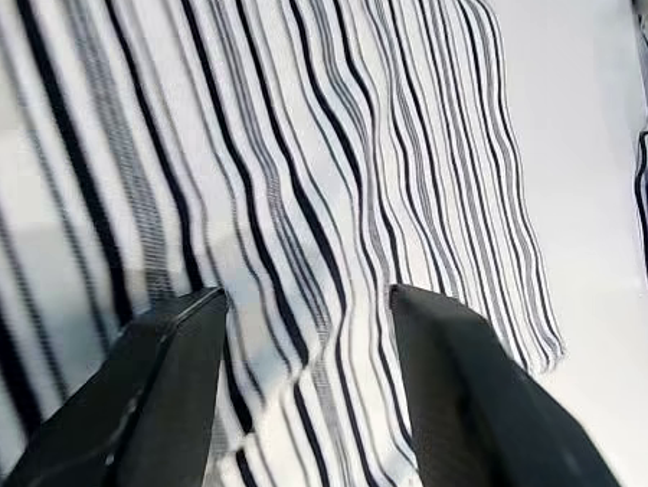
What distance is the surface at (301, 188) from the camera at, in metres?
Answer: 0.134 metres from the camera.
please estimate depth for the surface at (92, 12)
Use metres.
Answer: Around 0.098 metres.
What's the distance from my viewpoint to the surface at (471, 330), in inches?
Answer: It's roughly 2.8 inches from the lens.
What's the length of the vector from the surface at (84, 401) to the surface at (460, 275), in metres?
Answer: It's about 0.164 metres.
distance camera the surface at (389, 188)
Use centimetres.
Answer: It's about 16.6 centimetres away.
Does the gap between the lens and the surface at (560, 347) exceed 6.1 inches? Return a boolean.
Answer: true
